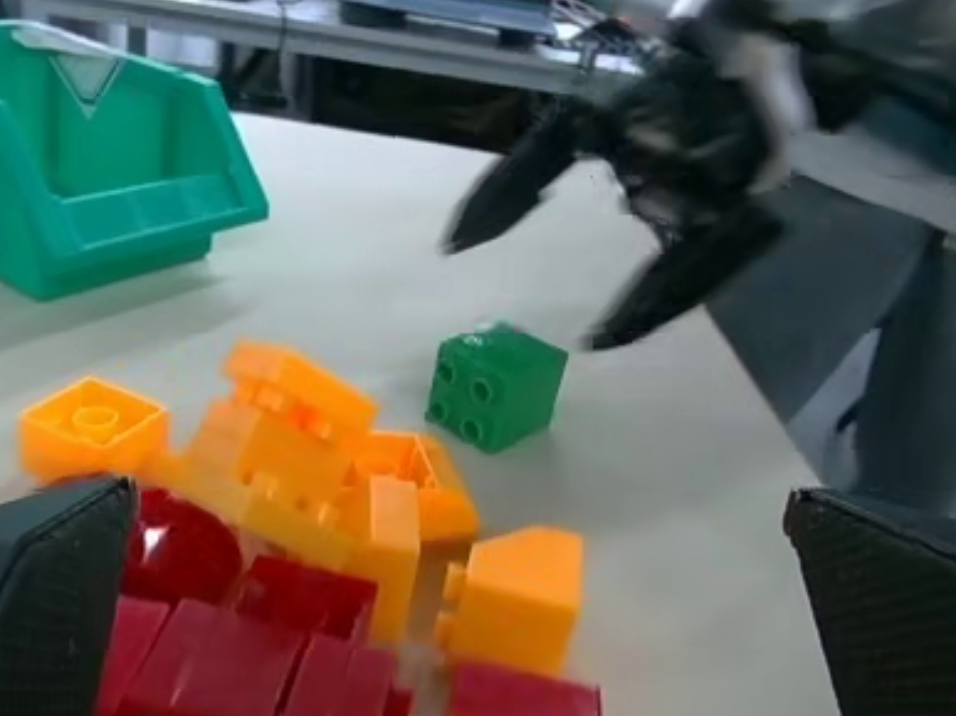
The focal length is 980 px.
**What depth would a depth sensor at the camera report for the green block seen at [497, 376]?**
344 millimeters

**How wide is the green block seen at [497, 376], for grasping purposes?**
47 millimeters

